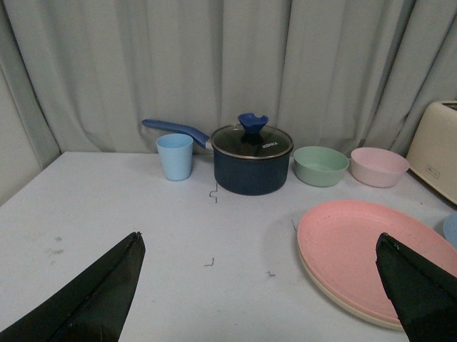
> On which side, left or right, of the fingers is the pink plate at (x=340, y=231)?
right
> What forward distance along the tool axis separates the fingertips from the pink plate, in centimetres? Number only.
28.1
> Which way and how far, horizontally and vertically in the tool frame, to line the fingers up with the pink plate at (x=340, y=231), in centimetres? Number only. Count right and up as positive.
(17.6, -24.6)
